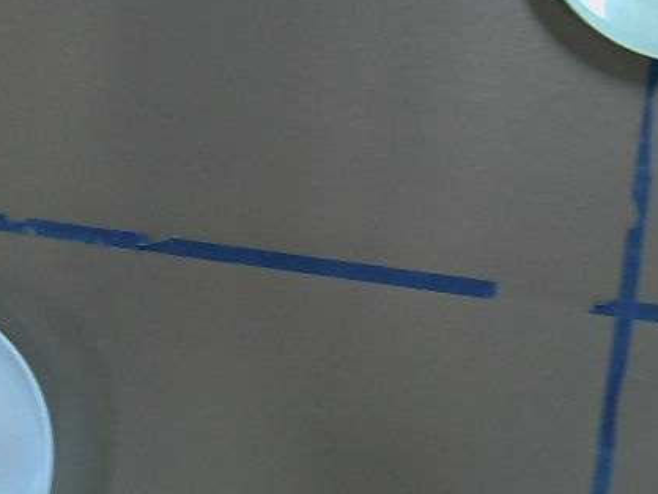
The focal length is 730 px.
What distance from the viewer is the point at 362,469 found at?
1.316 ft

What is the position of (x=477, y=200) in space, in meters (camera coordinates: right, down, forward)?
(0.084, -0.026, 0.404)

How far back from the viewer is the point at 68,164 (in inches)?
16.68

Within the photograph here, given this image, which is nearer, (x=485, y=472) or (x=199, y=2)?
(x=485, y=472)

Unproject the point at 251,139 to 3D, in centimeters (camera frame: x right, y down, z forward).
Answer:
(-4.4, -6.1, 41.7)

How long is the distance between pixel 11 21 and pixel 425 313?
28.9 centimetres

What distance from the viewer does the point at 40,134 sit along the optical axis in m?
0.426

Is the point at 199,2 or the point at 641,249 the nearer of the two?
the point at 641,249

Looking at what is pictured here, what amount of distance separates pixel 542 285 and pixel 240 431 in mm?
186

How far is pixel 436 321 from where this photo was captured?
40.2 cm

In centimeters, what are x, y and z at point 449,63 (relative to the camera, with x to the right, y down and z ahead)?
(6.9, -10.5, 41.0)

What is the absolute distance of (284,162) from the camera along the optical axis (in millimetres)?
415

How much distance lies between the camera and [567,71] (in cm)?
40.4

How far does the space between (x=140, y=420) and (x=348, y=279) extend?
5.45 inches

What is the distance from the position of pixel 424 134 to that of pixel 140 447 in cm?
23.4

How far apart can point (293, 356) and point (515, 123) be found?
0.594 ft

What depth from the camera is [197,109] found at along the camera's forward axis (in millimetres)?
420

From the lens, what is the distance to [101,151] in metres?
0.423

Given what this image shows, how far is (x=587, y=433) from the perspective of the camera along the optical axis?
39.1 centimetres

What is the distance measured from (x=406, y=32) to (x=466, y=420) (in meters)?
0.222
